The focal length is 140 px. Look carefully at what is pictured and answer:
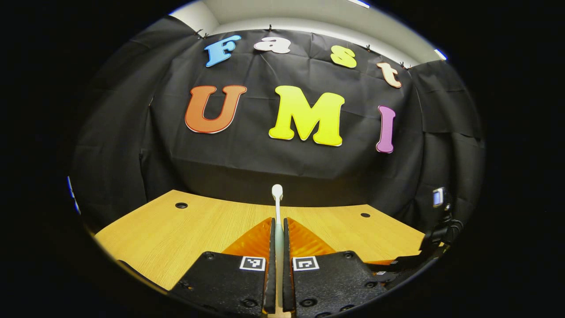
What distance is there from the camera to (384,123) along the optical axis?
0.568m

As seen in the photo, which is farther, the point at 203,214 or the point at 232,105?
the point at 232,105

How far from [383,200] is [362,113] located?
0.536m

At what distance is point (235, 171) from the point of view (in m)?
0.567

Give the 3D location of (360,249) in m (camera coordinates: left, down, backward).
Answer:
(-0.234, 0.284, -0.286)

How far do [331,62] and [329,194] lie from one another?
0.806 metres

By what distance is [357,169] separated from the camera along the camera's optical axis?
0.590m

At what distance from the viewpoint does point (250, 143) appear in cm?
56.6

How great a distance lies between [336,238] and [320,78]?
773 millimetres

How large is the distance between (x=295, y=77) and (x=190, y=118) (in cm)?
54.8

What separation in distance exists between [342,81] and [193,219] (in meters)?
0.939

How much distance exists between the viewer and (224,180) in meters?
0.569

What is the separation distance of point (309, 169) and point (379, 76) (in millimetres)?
847

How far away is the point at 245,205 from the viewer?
55.4 centimetres

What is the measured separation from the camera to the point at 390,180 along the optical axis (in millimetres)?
579

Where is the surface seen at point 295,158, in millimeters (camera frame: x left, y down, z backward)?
(-64, -23, -575)

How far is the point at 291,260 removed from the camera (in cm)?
7.1

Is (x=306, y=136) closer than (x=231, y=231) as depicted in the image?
No

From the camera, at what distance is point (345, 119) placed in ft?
1.891

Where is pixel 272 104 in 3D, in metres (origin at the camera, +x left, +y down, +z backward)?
(0.034, -0.292, -0.564)
